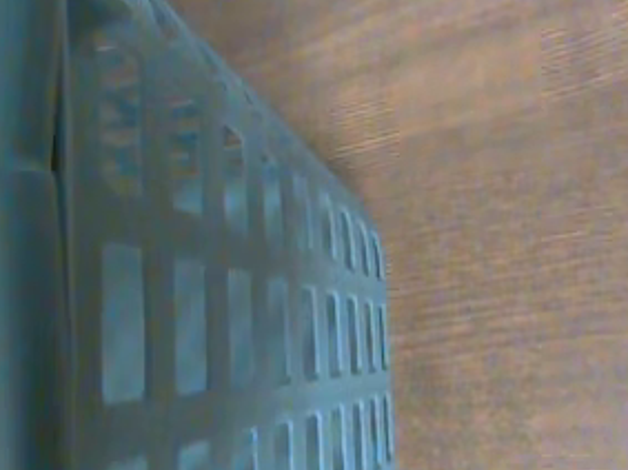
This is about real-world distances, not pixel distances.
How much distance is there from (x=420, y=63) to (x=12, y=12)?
28.9cm

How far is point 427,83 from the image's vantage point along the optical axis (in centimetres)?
35.0

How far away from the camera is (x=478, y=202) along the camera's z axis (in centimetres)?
33.3

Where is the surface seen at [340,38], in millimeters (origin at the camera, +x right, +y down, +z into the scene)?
(12, -98, 372)

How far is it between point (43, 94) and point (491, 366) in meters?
0.272

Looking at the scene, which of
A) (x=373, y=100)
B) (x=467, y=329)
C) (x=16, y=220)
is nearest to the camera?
(x=16, y=220)

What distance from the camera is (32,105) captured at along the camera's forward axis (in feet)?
0.268

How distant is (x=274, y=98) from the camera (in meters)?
0.383

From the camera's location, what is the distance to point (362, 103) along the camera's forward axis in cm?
36.2

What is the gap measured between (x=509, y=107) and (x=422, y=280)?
86mm

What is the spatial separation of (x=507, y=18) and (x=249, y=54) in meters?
0.132

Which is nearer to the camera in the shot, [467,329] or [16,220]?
[16,220]

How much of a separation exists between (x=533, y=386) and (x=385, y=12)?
0.191 metres

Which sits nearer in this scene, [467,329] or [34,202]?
[34,202]

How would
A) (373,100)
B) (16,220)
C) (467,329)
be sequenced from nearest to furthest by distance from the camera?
(16,220) → (467,329) → (373,100)

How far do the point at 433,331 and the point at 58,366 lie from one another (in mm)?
269

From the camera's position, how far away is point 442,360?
1.082ft

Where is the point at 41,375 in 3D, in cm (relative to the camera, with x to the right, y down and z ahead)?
(-3.0, 1.6, 7.7)

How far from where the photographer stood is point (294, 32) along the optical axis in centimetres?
38.3

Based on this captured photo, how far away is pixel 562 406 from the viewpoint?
0.307 m

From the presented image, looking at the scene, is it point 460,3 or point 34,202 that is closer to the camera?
point 34,202

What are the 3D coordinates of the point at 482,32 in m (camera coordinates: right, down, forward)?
(0.076, -0.092, 0.343)

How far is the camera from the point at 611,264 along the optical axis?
1.010 feet
